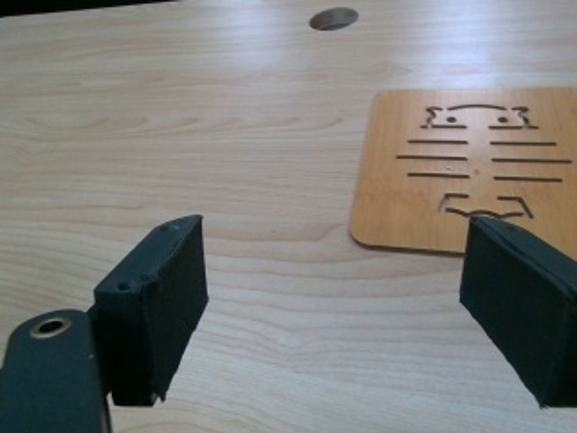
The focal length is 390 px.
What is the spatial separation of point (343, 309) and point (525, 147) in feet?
0.484

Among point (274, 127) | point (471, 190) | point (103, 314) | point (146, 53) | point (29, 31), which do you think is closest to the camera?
point (103, 314)

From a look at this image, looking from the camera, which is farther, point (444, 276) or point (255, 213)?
point (255, 213)

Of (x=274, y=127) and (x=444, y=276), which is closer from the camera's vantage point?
(x=444, y=276)

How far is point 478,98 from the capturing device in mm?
264

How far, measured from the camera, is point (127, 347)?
0.226 feet

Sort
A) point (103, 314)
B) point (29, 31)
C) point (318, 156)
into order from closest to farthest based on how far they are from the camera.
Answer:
point (103, 314) < point (318, 156) < point (29, 31)

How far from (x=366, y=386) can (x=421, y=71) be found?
242mm

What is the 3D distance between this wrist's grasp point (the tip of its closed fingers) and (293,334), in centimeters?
9.1

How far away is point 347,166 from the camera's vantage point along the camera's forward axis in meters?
0.251

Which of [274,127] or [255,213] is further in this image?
[274,127]

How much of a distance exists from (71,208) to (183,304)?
24.0cm

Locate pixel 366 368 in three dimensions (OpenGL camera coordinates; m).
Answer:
(0.034, -0.067, -0.170)

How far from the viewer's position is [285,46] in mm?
373

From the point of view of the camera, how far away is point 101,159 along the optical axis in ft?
1.026

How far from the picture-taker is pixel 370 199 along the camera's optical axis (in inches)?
8.90

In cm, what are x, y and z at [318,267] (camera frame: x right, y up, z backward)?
(1.6, -2.7, -20.8)

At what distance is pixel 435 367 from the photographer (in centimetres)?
16.4

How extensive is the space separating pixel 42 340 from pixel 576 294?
0.279 ft

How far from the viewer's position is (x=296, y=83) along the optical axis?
32.6 cm

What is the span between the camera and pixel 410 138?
25.1 centimetres

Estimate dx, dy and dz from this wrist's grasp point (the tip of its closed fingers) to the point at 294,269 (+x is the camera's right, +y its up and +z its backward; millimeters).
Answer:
(-9, -22, -99)

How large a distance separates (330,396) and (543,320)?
0.390ft

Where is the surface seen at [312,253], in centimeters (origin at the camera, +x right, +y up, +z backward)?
(1.4, -2.0, -21.4)

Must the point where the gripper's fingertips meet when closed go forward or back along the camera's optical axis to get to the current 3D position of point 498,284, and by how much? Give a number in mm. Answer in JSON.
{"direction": "back", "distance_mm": 35}

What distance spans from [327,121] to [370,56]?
0.297 feet

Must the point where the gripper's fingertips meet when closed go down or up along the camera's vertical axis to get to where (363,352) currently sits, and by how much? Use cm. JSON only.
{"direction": "down", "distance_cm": 5.5}
